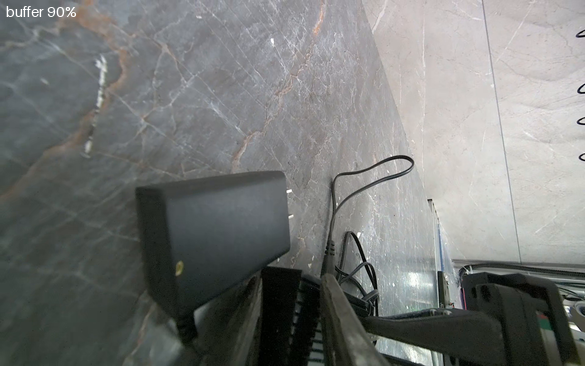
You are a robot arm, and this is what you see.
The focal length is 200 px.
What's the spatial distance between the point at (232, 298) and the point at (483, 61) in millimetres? 603 millimeters
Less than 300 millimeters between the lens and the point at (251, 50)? yes
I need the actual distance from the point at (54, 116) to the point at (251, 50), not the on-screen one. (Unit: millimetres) 103 millimeters
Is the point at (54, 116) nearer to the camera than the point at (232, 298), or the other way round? the point at (54, 116)
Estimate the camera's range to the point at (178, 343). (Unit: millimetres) 74 millimeters
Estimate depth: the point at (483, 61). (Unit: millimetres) 425 millimeters
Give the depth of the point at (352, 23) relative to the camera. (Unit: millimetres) 327 millimeters
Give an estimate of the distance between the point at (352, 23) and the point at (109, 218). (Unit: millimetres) 385 millimeters
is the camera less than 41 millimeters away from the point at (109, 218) no
